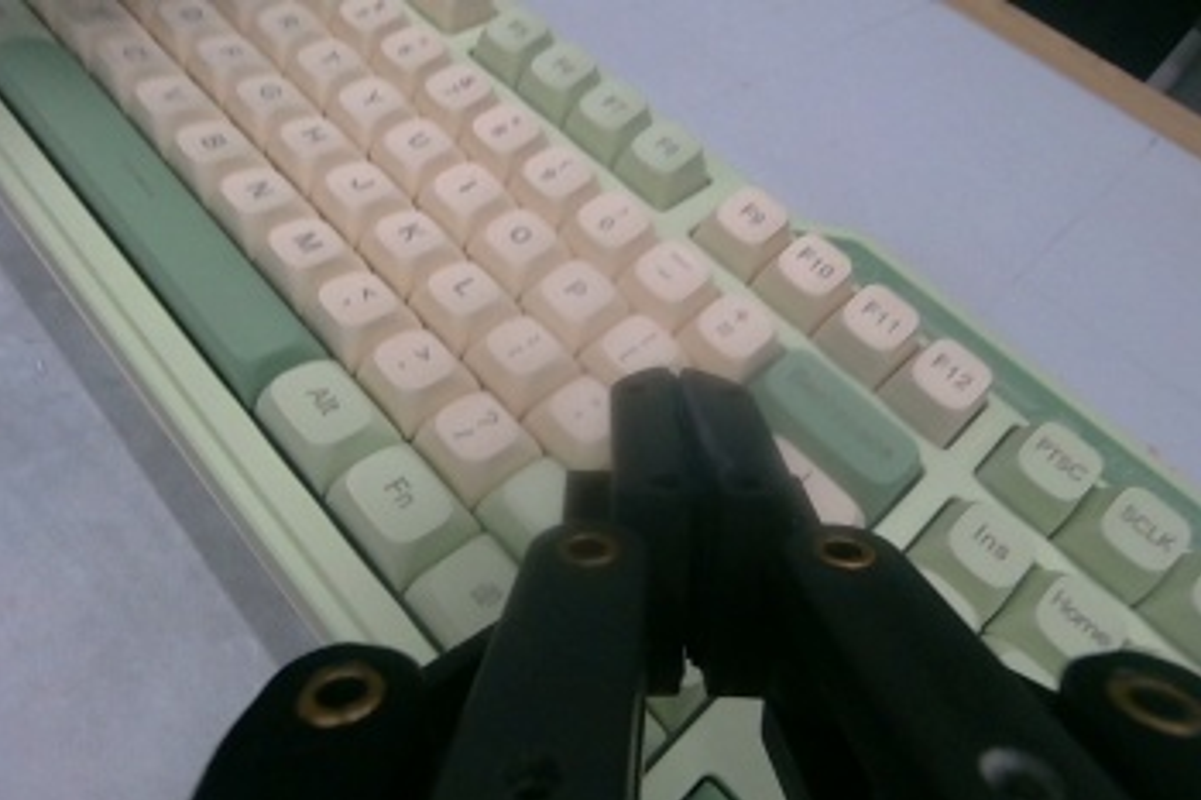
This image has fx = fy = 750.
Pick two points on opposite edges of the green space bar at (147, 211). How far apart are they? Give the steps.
Physical size: about 1.7 cm
Opposite edges: (115, 237), (179, 186)
Size in pixels = sqrt((179 - 115)^2 + (237 - 186)^2) = 82 px
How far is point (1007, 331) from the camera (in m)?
0.229
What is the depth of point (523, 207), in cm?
17.5
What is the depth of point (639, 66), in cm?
27.3
